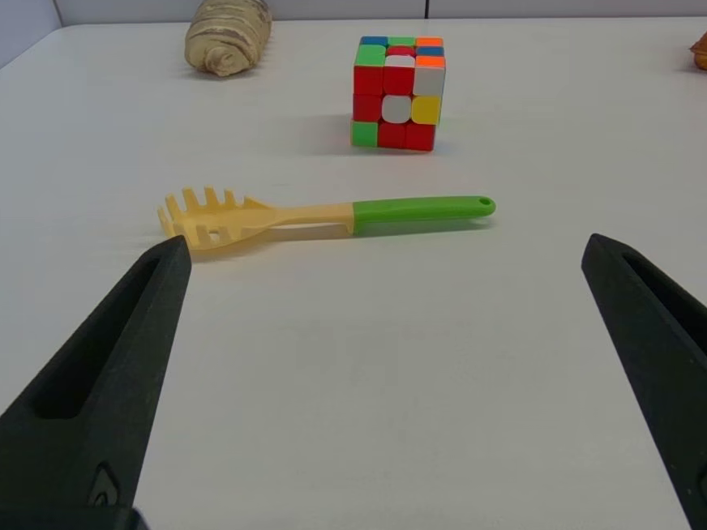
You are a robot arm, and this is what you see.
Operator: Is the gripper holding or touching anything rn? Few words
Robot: Nothing, jaws are open
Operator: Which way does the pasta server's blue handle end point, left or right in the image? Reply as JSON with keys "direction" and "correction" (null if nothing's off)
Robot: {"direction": "right", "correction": "the handle is green, not blue"}
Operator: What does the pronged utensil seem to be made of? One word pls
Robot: Plastic
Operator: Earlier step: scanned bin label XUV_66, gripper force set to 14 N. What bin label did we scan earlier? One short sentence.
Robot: The scanned bin label was XUV_66.
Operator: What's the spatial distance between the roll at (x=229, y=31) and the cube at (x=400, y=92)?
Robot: 19.0cm
